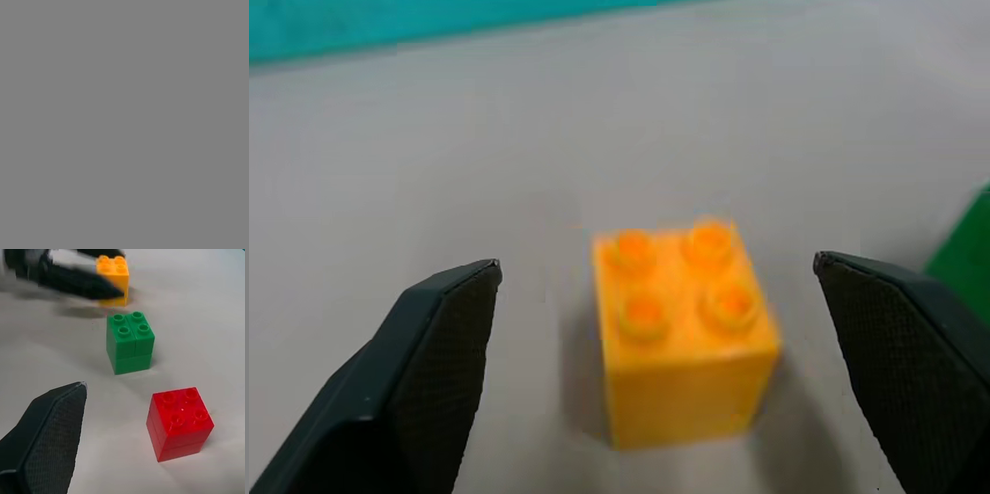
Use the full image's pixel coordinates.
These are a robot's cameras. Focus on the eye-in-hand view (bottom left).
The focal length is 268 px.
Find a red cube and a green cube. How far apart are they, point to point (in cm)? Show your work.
Red cube: pixel (178, 423), depth ~ 15.5 cm
Green cube: pixel (130, 342), depth ~ 20.1 cm
Offset across the image ~ 5.9 cm
Depth offset = 20.1 - 15.5 = 4.6 cm
Total distance = sqrt(offset across the image**2 + depth offset**2) = sqrt(5.9**2 + 4.6**2) = 7.5 cm
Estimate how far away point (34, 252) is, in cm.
22.1
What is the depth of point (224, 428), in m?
0.199
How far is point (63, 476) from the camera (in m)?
0.075
